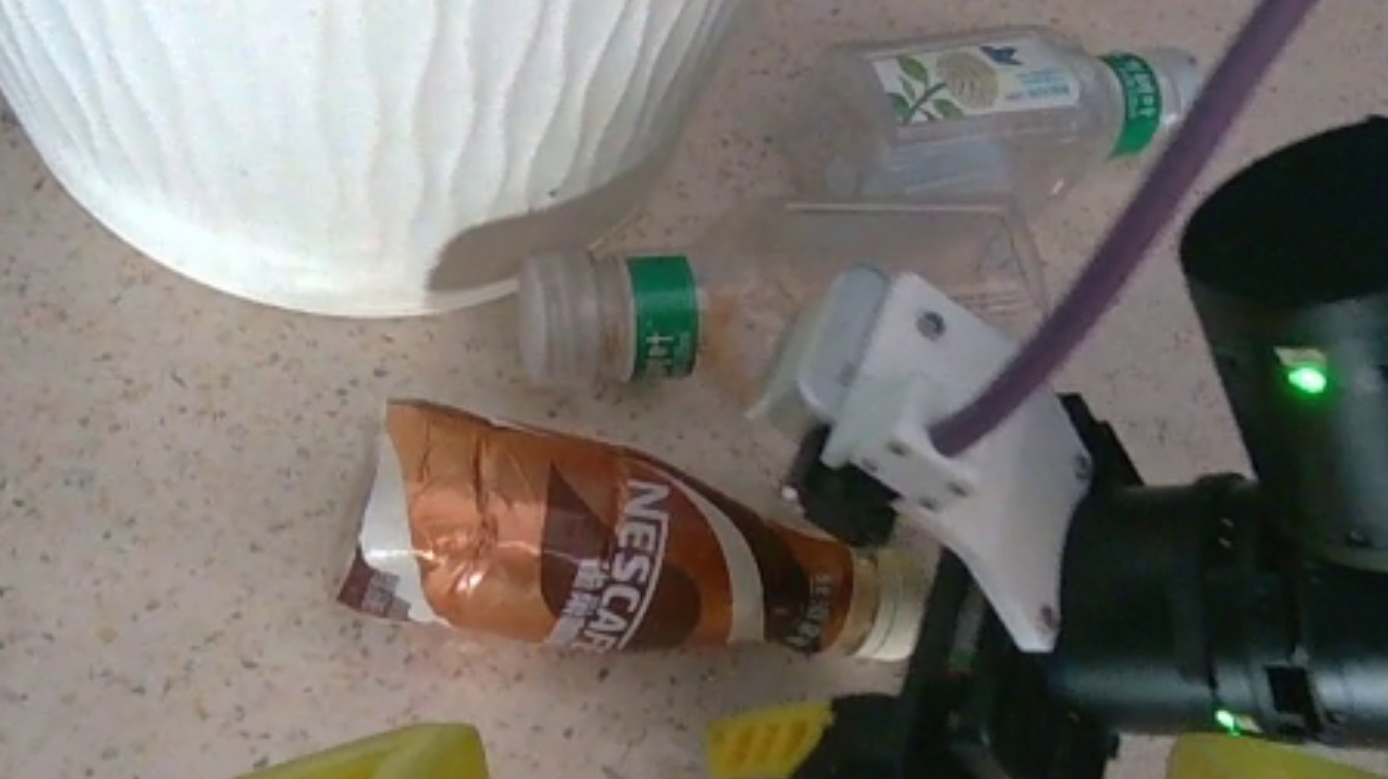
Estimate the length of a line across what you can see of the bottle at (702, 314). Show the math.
Physical size: about 16.1 cm
Edges: (525, 358), (1026, 235)
Size in the image = sqrt((1026 - 525)^2 + (358 - 235)^2) = 516 px
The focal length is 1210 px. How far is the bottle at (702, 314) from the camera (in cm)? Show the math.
Distance = focal length * physical size / size in the image = 1210 * 16.1 / 516 = 37.8 cm
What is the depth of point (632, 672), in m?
0.349
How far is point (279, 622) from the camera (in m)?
0.326
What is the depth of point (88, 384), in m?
0.338
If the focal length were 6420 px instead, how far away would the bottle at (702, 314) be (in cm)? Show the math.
Distance = focal length * physical size / size in the image = 6420 * 16.1 / 516 = 200.3 cm
